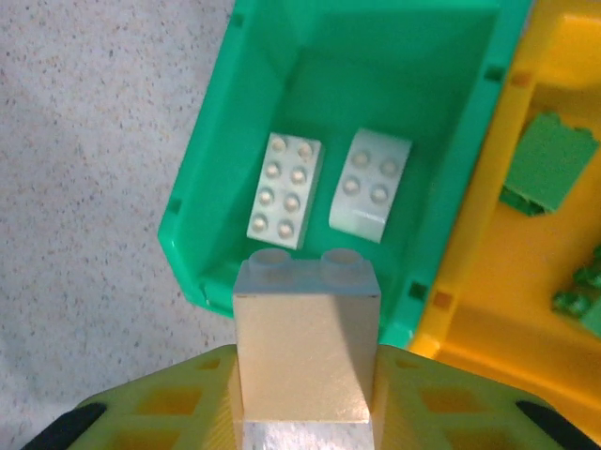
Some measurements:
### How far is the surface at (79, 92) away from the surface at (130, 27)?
2.5 inches.

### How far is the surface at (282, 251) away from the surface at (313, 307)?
0.8 inches.

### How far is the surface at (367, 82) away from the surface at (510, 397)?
7.9 inches.

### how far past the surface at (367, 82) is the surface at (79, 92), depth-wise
2.2 inches.

